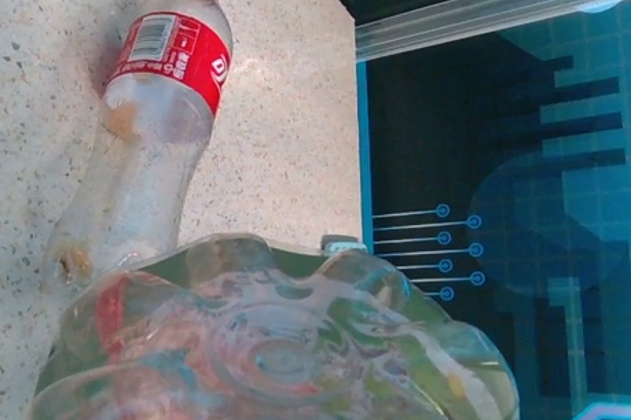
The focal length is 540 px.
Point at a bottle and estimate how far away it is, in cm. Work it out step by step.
Position in the image: (121, 220)
Edges: (100, 106), (206, 144)
Size in pixels = √((206 - 100)² + (144 - 106)²) = 113 px
Physical size ≈ 6.1 cm
Distance from the camera = focal length · physical size / size in pixels = 540 · 6.1 / 113 = 29.2 cm
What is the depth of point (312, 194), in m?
0.56
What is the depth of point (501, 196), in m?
0.68
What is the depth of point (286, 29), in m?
0.53
